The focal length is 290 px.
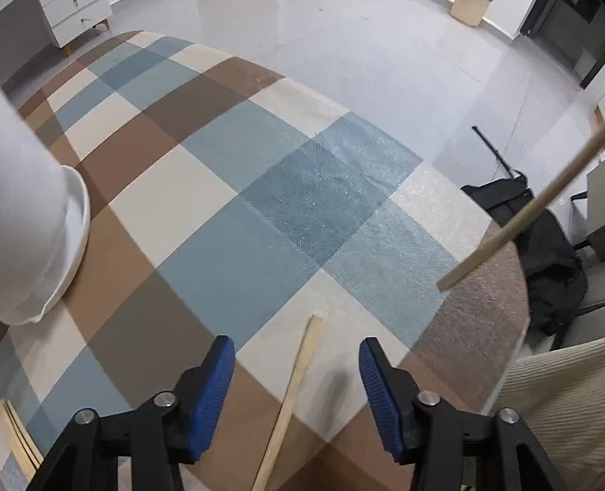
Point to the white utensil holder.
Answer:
(4, 213)

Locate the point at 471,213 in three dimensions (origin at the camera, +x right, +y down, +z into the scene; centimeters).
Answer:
(11.5, -2.5, 17.0)

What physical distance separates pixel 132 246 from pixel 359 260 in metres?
0.128

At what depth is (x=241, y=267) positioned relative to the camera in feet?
0.475

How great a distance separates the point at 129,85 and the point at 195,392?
271 mm

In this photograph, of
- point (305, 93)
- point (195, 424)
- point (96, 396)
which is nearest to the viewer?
point (195, 424)

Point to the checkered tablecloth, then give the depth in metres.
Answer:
(319, 181), 0.168 metres

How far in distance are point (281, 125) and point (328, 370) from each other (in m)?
0.155

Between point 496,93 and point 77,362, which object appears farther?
point 496,93

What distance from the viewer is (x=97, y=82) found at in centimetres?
21.0

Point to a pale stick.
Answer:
(549, 195)

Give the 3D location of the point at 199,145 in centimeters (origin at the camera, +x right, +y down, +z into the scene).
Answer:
(-6.7, -6.8, 17.4)

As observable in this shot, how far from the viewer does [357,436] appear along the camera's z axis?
11.6cm

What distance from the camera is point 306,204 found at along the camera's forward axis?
0.161 meters

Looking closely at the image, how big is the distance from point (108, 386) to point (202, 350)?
61 mm

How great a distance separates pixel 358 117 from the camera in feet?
0.634

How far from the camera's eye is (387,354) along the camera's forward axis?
13.3 cm

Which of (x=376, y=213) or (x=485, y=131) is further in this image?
(x=485, y=131)

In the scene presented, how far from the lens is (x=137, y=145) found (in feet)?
0.569

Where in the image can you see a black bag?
(546, 255)

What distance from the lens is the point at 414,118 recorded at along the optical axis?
0.704 metres
